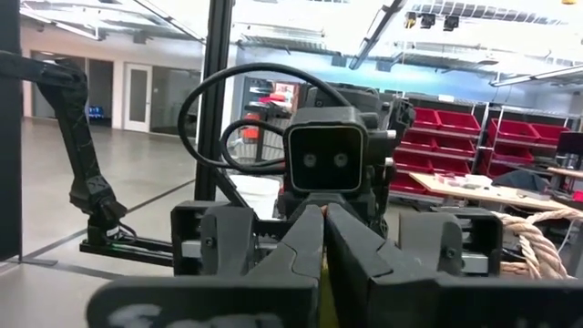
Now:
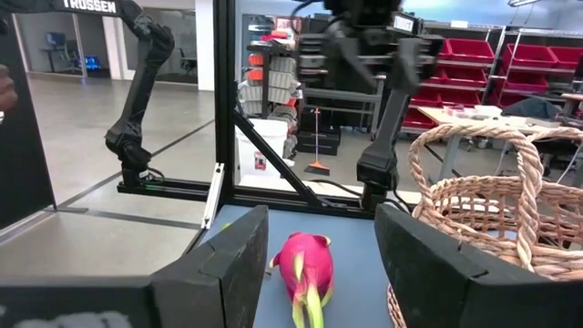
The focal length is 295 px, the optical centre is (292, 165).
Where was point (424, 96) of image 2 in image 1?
[416, 162]
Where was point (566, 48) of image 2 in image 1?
[545, 126]
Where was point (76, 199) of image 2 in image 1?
[45, 250]
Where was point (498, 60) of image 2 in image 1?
[484, 133]
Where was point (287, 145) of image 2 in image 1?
[278, 204]
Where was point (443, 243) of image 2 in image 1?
on the gripper
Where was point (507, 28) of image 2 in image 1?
[490, 104]
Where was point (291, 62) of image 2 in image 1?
[286, 123]
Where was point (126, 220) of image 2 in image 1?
[97, 277]
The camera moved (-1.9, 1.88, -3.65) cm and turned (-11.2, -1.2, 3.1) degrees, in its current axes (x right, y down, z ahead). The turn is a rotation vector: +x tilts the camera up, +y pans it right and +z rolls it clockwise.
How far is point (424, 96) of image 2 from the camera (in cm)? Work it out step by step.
Match in image 1: (416, 162)
Lens distortion: small
Corrected for the turn = (416, 162) rotated by (11.2, 1.2, -3.1) degrees = (424, 96)
Parallax in x = 424 - 424 = 0 px, too small to triangulate
Depth ≈ 361.0 cm
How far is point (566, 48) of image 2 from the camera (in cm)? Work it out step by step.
Match in image 1: (545, 126)
Lens distortion: small
Corrected for the turn = (545, 126) rotated by (11.2, 1.2, -3.1) degrees = (565, 48)
Parallax in x = 565 - 566 = -1 px, too small to triangulate
Depth ≈ 358.9 cm
